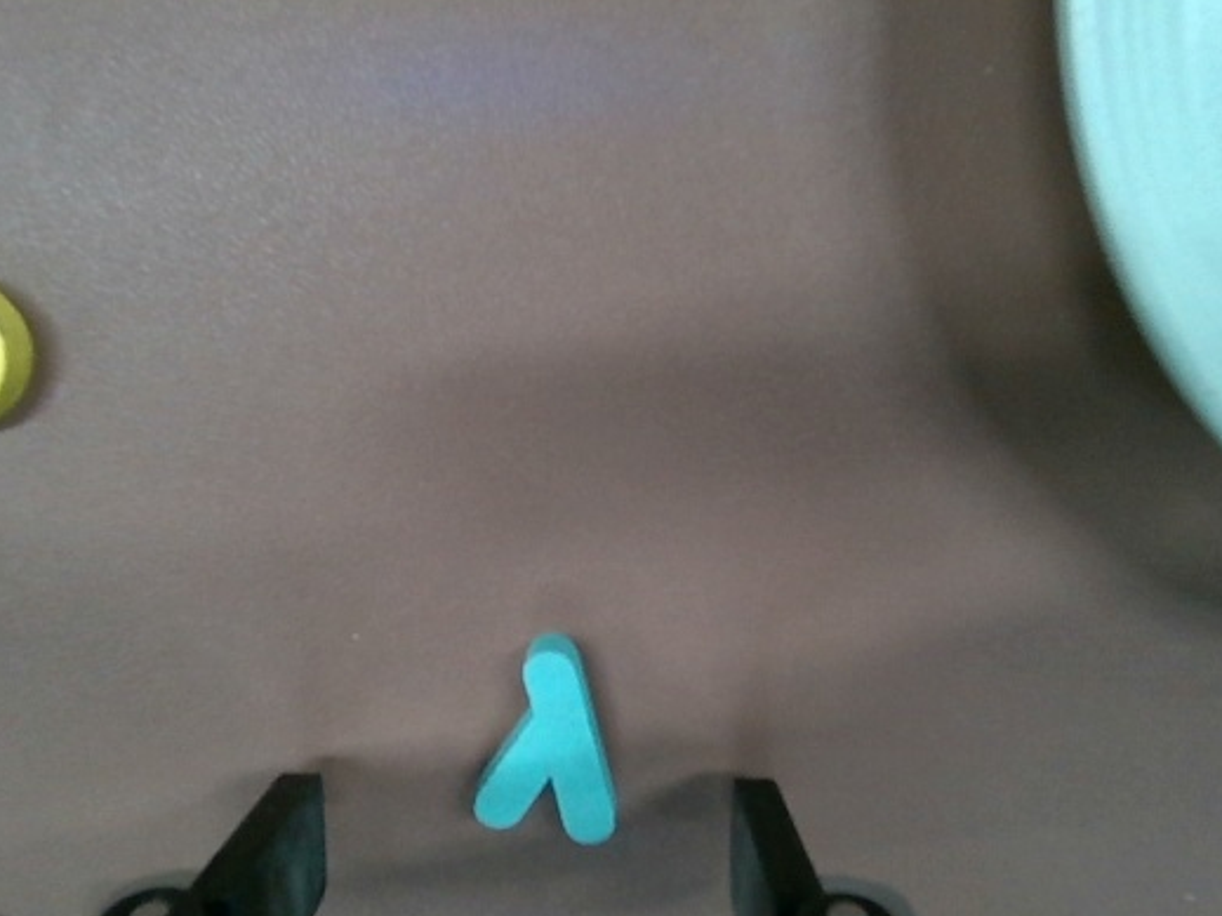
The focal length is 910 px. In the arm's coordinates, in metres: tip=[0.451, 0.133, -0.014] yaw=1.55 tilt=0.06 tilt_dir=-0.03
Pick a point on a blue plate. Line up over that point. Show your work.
Blue plate: at (1197, 22)
Going straight down, the gripper lands at: (534, 818)
Error right in the image ≈ 0.094 m
Error up in the image ≈ 0.129 m
Image right, in the arm's axes = (cos(yaw), sin(yaw)) = (cos(1.55), sin(1.55)) = (0.021, 1.000)
Image up, in the arm's axes = (-sin(yaw), cos(yaw)) = (-1.000, 0.021)
Move = error right * image right + error up * image up = 0.094 * (0.021, 1.000) + 0.129 * (-1.000, 0.021) = (-0.127, 0.097) m
New position = tip + move = (0.451, 0.133) + (-0.127, 0.097) = (0.324, 0.230) m
Distance to move = sqrt((-0.127)^2 + 0.097^2) = 0.160 m
Lined up before the move (within 0.02 m)? 0.160 >= 0.02, so no
